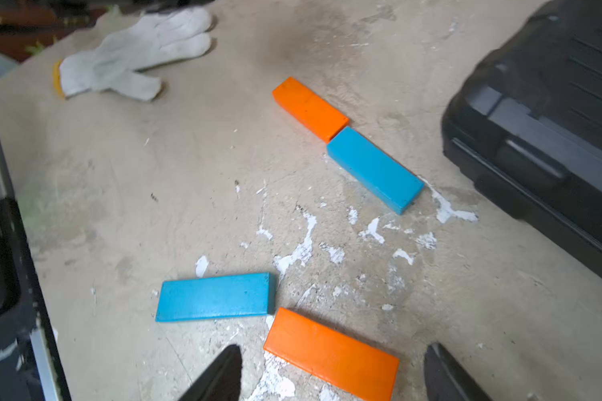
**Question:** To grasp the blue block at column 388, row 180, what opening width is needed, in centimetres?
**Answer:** 3.2 centimetres

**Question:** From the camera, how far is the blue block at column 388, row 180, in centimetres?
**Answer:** 22.8 centimetres

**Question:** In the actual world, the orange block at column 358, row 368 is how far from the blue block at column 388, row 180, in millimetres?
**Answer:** 134 millimetres

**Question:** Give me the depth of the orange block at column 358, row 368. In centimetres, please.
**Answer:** 17.9 centimetres

